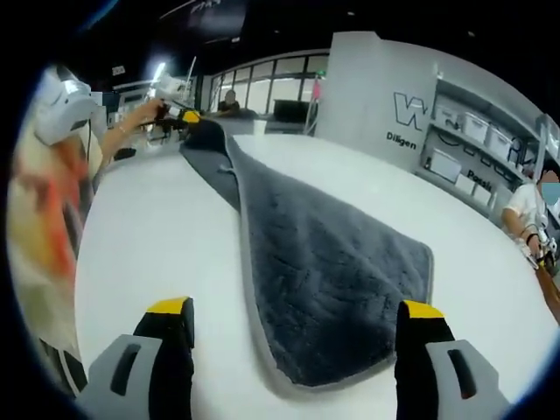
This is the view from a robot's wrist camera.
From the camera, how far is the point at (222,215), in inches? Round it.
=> approx. 9 in
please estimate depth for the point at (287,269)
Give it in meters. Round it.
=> approx. 0.17 m
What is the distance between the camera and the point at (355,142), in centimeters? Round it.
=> approx. 256 cm
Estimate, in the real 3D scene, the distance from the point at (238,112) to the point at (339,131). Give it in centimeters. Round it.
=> approx. 167 cm
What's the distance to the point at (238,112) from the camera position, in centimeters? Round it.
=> approx. 262 cm
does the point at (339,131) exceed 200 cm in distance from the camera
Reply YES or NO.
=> YES
